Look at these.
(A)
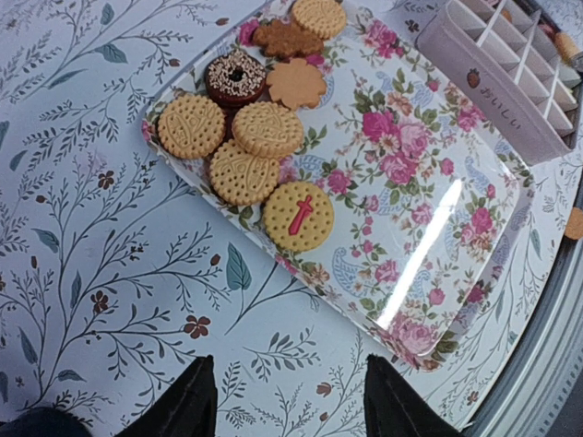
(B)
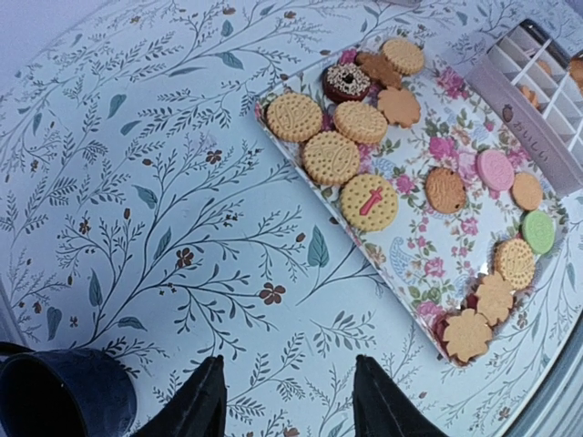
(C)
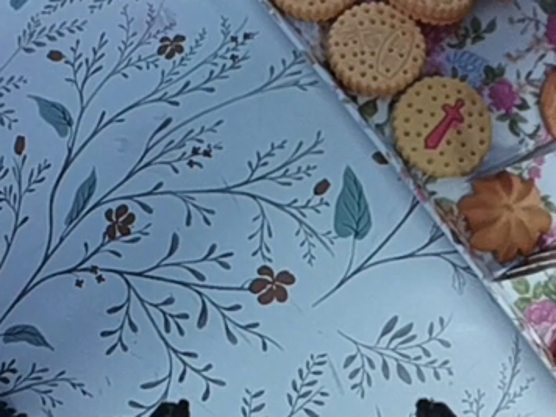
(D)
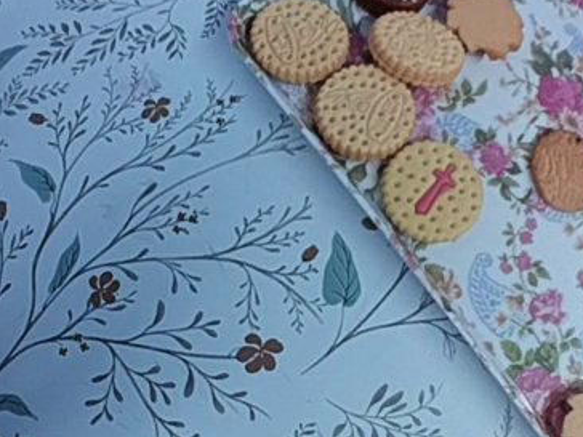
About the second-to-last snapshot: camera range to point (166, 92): 25 cm
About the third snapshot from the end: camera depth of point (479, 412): 20 cm
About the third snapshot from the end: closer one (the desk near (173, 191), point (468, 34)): the desk near (173, 191)
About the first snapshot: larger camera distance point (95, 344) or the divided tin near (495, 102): the divided tin near (495, 102)
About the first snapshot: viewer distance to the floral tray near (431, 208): 23 cm
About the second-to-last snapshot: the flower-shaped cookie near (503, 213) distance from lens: 22 cm
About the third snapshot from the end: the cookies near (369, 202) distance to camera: 24 cm
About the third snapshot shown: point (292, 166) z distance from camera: 24 cm
